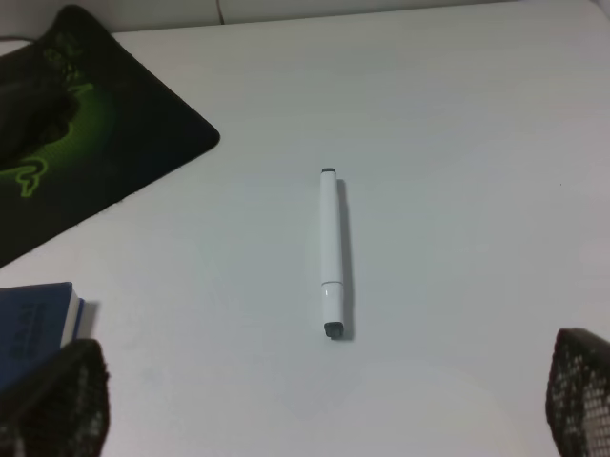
- the slim white pen @ <330, 252> z-depth: 43.5 cm.
- estimated 3D distance, pixel <343, 37> to pixel <167, 261>: 33.7 cm.
- estimated 3D distance, the slim white pen @ <330, 252> to pixel <466, 149>: 17.7 cm.
- pixel <272, 58> distance to camera: 62.5 cm.
- distance from pixel <139, 153> to pixel <357, 178>: 19.9 cm.
- pixel <139, 153> distance from lens: 52.8 cm.
- farther object (pixel <343, 37> | pixel <357, 178>): Pixel <343, 37>.
